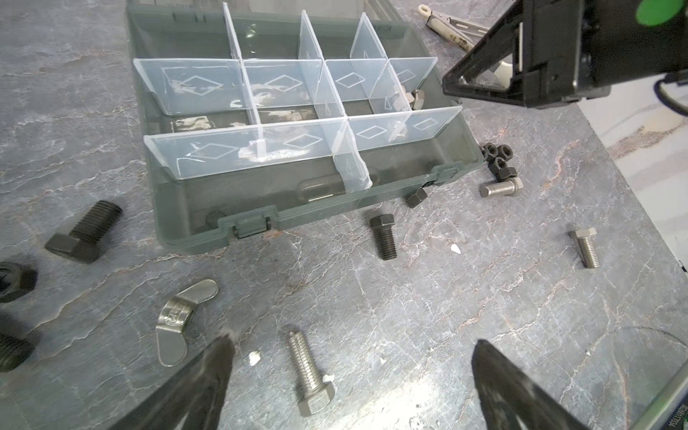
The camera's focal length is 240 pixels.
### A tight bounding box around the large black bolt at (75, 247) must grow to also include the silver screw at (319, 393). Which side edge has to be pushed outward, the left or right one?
Right

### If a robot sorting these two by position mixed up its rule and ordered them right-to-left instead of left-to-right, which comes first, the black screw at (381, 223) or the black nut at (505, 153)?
The black nut

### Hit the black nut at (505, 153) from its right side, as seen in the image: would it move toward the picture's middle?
Yes

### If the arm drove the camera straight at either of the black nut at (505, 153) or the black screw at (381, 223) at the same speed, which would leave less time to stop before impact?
The black screw

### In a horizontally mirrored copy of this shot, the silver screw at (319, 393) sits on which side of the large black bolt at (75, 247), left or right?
Left

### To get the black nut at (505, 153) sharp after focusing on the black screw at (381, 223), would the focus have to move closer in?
No

